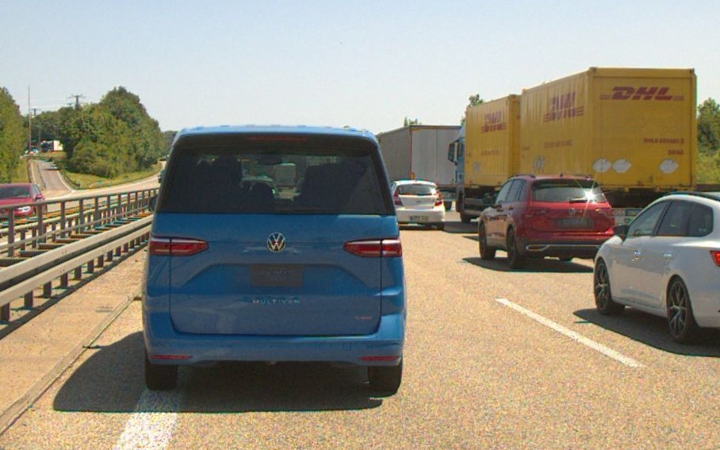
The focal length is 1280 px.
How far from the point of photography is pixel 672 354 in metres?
11.8

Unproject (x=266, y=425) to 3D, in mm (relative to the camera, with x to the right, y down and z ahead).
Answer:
(-589, 1198, 8090)

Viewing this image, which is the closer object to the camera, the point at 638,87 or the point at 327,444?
the point at 327,444

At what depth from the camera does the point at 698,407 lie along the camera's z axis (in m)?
8.99

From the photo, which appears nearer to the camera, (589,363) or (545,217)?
(589,363)

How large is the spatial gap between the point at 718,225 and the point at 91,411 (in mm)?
6644

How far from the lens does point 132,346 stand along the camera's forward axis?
38.2ft

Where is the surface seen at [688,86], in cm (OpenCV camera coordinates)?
(766, -309, 3029)

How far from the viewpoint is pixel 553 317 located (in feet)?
48.0

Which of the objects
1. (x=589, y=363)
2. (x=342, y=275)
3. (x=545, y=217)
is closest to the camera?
(x=342, y=275)

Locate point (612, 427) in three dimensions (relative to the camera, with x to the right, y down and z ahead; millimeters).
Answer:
(1566, 1197, 8111)

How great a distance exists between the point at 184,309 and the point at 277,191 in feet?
3.56

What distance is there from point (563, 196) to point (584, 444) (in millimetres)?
15205

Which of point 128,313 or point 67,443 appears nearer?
point 67,443

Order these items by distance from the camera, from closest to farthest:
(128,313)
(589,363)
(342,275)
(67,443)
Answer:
(67,443)
(342,275)
(589,363)
(128,313)

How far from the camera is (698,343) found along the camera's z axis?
12585 millimetres

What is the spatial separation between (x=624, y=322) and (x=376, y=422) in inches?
266

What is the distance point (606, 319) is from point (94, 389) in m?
7.02

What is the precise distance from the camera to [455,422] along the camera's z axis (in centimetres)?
827

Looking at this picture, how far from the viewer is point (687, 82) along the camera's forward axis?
99.4 feet

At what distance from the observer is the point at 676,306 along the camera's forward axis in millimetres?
13097

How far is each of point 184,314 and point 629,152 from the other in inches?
901

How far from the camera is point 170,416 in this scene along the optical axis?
828cm
